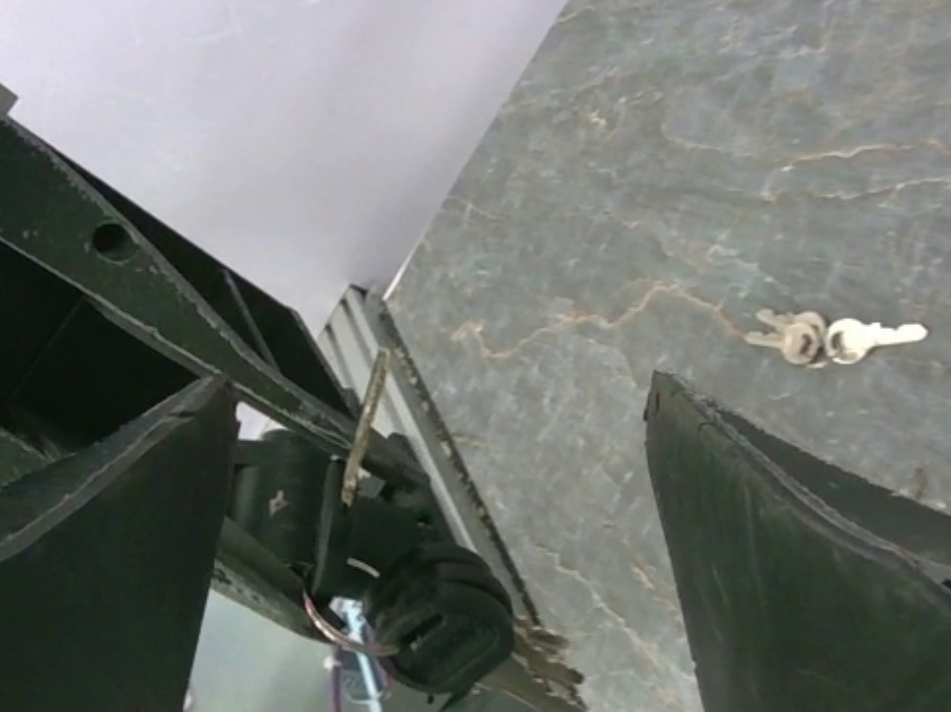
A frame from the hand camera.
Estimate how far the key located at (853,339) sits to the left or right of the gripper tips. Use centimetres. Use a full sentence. The lateral shift required before the jaws line up with the key located at (853,339) is 17.1 cm to the right.
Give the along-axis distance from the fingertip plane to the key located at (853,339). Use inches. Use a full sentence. In the gripper's forward direction, the gap from the tips to the key located at (853,339) measures 5.1 in.
